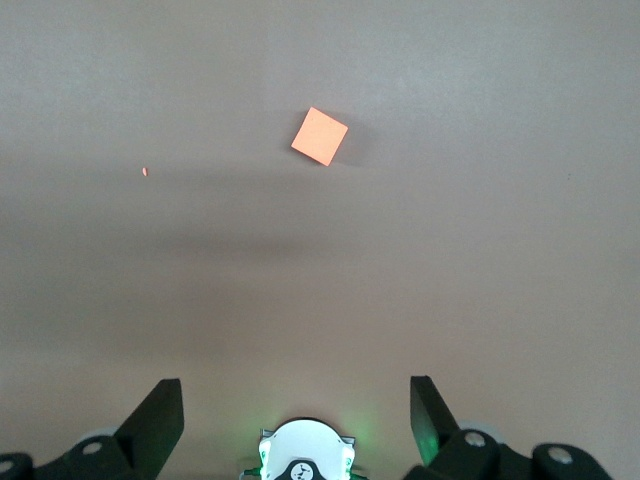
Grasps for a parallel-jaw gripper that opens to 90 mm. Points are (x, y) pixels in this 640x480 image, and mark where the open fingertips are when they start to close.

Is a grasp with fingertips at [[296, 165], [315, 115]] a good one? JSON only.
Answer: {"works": false, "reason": "finger_hits_object"}

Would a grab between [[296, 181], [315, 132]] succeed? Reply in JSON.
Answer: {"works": false, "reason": "finger_hits_object"}

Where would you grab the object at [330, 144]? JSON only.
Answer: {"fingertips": [[297, 123], [344, 149]]}

